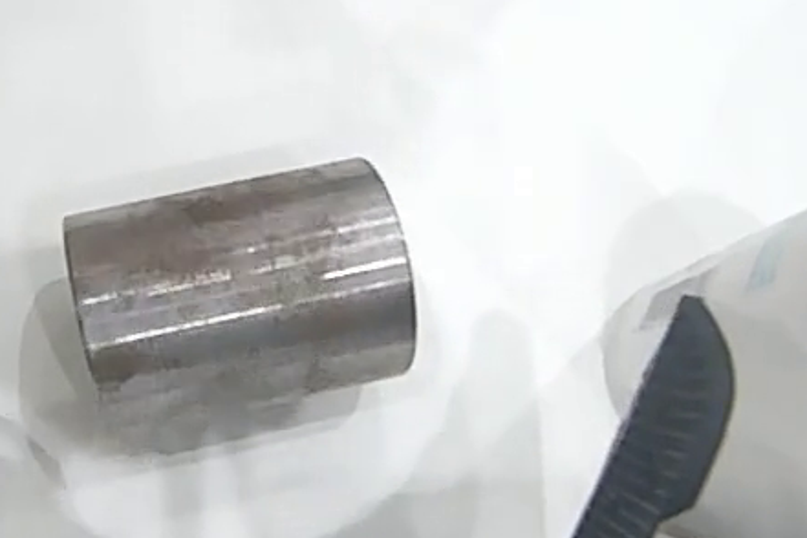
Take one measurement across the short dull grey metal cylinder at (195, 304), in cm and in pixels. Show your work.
Physical size ≈ 4.2 cm
Edges: (79, 328), (408, 262)
Size in pixels = √((408 - 79)² + (328 - 262)²) = 336 px
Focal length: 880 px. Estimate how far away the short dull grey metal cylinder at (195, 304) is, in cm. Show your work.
Distance from the camera = focal length × physical size / size in pixels = 880 × 4.2 / 336 = 11.0 cm
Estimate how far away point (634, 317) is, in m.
0.159
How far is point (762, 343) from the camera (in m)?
0.091
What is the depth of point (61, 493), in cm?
15.6
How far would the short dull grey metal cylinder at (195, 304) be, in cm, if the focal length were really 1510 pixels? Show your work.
Distance from the camera = focal length × physical size / size in pixels = 1510 × 4.2 / 336 = 18.9 cm
